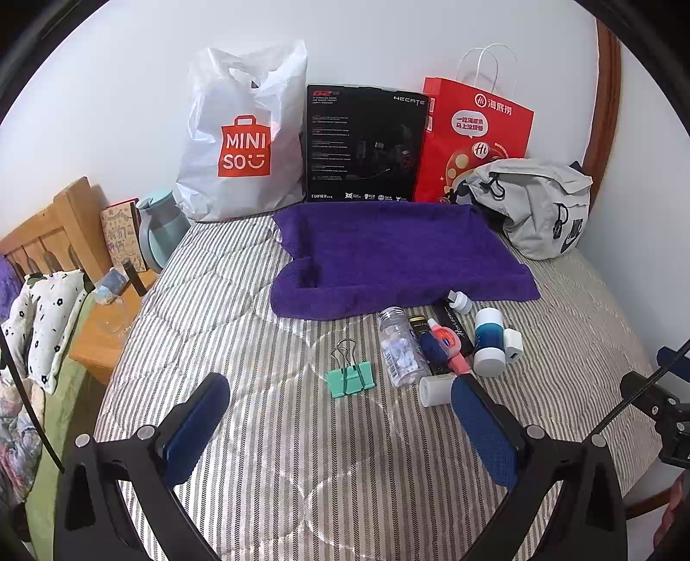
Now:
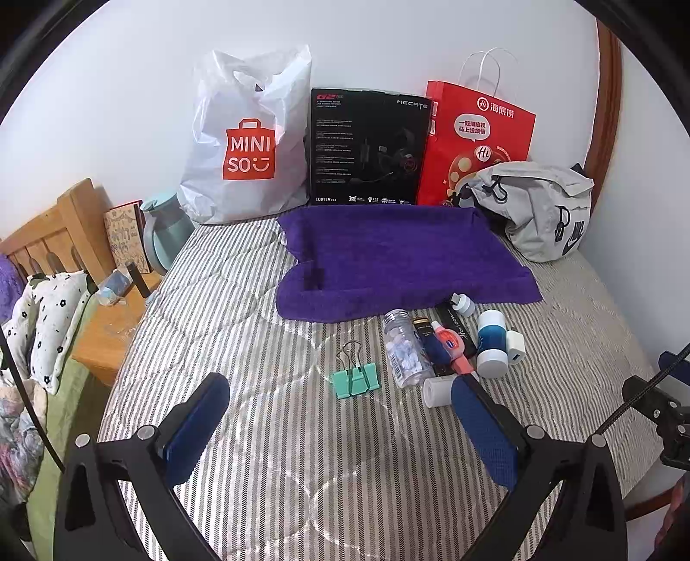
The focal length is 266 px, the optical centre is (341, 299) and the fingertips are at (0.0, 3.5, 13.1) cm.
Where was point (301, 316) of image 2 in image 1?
[295, 313]
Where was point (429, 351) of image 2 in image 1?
[425, 350]
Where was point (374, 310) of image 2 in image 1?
[370, 307]
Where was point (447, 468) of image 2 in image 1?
[443, 467]
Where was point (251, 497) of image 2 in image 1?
[245, 497]
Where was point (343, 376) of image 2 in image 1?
[338, 375]
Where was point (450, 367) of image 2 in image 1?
[446, 366]
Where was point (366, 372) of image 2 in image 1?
[361, 370]
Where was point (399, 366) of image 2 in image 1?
[395, 364]
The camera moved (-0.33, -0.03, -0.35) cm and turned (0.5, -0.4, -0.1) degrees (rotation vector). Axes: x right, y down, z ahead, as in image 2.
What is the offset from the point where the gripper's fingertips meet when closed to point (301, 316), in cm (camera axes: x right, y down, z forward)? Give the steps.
In image 1: (295, 313)
Lens distortion: small
With the camera's turn undone = (295, 313) rotated by (-0.5, 0.4, 0.1) degrees = (297, 315)
Disparity in x = 297 − 301 = -4 px, too small to triangulate
Depth ≈ 29.7 cm
Right of the camera = (x − centre x) × depth / focal length = (301 − 341) × 29.7 / 266 = -4.5 cm
Down from the camera = (y − centre y) × depth / focal length = (316 − 299) × 29.7 / 266 = 1.9 cm
From the fingertips = (right, down, depth) − fingertips = (-4.5, 1.9, 29.7) − (0.0, 3.5, 13.1) = (-4.5, -1.6, 16.6) cm
Would the fingertips close on that exact spot? no
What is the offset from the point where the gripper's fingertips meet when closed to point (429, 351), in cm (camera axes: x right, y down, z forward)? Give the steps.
In image 1: (425, 350)
Lens distortion: small
With the camera's turn undone = (425, 350) rotated by (-0.5, 0.4, 0.1) degrees = (427, 353)
Disparity in x = 427 − 429 = -2 px, too small to triangulate
Depth ≈ 24.8 cm
Right of the camera ≈ 8.7 cm
Down from the camera ≈ 5.2 cm
From the fingertips = (right, down, depth) − fingertips = (8.7, 5.2, 24.8) − (0.0, 3.5, 13.1) = (8.7, 1.7, 11.7) cm
Would the fingertips close on that exact spot? no
